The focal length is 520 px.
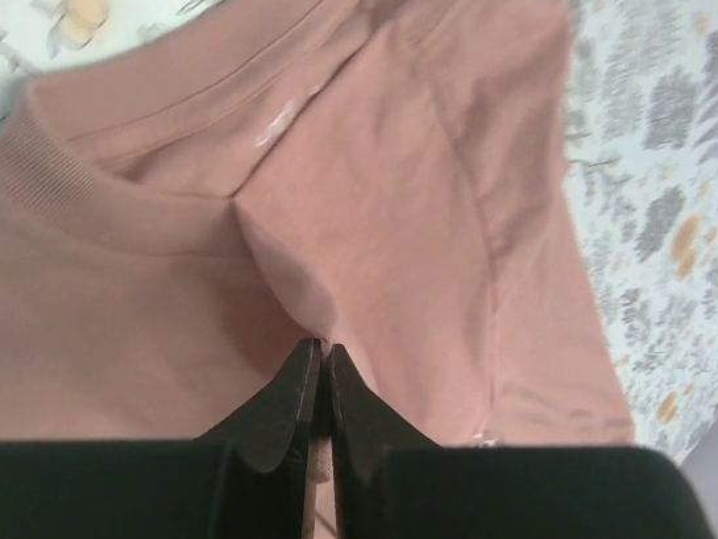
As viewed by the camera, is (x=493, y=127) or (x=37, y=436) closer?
(x=37, y=436)

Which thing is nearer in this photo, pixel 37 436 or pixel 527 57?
pixel 37 436

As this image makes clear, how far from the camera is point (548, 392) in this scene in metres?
0.39

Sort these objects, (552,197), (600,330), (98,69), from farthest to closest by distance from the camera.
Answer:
1. (600,330)
2. (552,197)
3. (98,69)

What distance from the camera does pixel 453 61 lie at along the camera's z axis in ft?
0.75

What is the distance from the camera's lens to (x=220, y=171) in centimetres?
17.9

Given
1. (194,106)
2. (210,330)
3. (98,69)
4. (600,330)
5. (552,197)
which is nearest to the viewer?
(98,69)

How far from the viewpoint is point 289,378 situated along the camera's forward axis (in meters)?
0.11

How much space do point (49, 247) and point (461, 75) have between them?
0.18 meters

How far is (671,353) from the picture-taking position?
554 mm

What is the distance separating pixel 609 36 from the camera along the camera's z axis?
286 millimetres

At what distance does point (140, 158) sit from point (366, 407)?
11.8 cm

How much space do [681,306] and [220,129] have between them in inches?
19.67

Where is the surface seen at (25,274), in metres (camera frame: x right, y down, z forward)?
(-0.104, 0.002, 0.153)

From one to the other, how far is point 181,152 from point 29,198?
0.158 feet

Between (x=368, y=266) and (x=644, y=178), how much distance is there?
9.60 inches

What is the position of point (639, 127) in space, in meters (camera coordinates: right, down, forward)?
(0.177, -0.090, 0.340)

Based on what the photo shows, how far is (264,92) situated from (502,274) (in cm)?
16.0

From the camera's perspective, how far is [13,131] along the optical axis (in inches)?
5.22

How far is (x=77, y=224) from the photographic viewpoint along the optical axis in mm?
154

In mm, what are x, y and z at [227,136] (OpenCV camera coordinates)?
(-46, -46, 177)

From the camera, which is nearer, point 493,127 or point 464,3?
point 464,3

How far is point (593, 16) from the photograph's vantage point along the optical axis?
0.892ft
